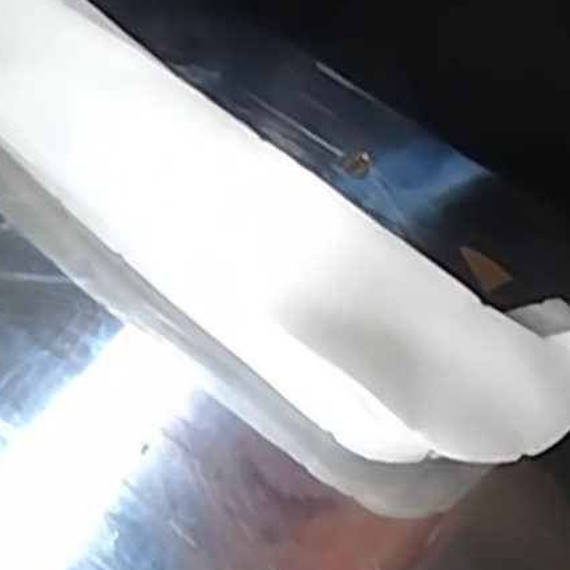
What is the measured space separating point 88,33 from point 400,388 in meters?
0.122

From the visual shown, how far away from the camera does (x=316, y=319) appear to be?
8.95 inches

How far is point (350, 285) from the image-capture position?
0.760 ft

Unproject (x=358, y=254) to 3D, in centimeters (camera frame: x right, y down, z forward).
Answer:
(1.7, -0.7, 23.5)

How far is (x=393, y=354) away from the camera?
0.736 feet

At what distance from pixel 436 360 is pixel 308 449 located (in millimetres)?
60

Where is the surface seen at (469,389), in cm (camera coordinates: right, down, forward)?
(4.1, 2.4, 22.4)

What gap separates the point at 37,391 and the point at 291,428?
71mm

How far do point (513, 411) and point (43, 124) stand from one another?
0.442ft

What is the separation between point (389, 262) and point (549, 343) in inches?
1.58

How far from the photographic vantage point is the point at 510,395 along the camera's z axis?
22.4 cm

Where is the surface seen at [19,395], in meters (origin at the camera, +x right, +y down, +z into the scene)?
(-0.071, 0.029, 0.252)

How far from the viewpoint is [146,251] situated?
0.247 meters

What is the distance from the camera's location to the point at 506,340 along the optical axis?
0.750 feet

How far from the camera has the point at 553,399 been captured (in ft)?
0.736

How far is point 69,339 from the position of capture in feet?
0.849

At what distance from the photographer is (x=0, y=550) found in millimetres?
237
